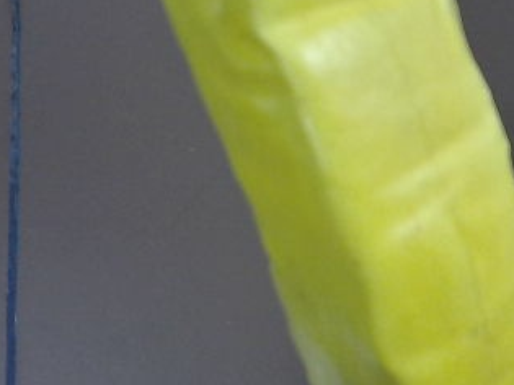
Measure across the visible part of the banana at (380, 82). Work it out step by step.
Real size ~ 4.2 cm
Opposite edges: (213, 120), (474, 62)
Size in the image = sqrt((474 - 213)**2 + (120 - 62)**2) = 267 px
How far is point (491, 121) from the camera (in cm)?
12.2
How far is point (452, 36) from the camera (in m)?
0.120
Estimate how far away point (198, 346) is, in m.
0.441
